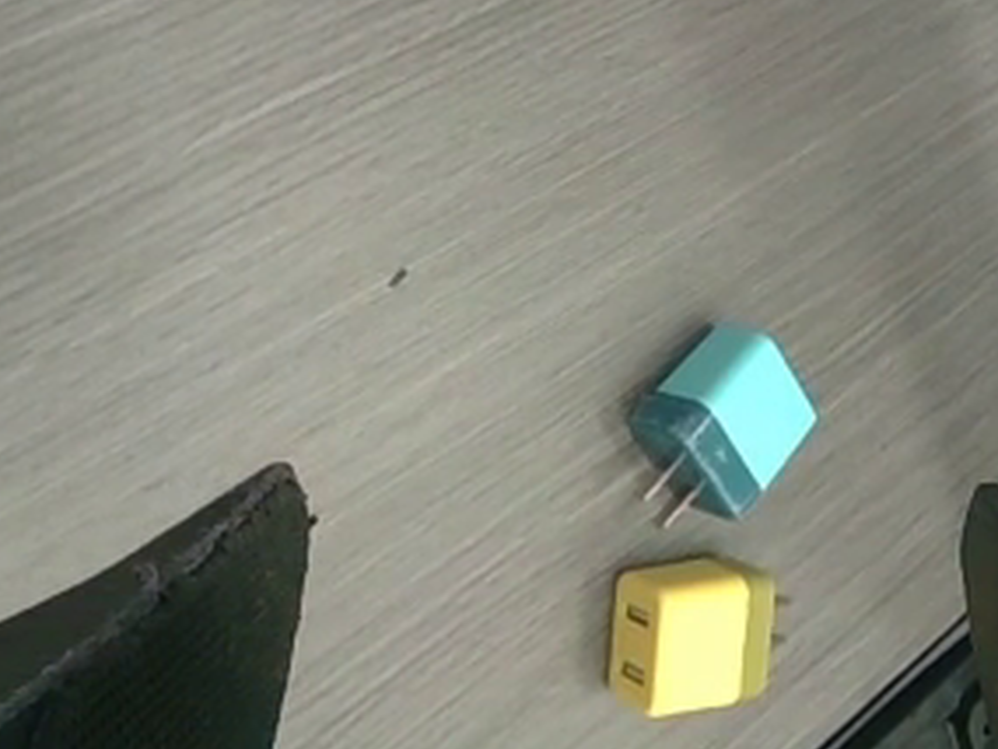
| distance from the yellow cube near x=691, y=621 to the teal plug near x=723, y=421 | 6 cm |
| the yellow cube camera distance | 41 cm |
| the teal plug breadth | 5 cm |
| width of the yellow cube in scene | 5 cm |
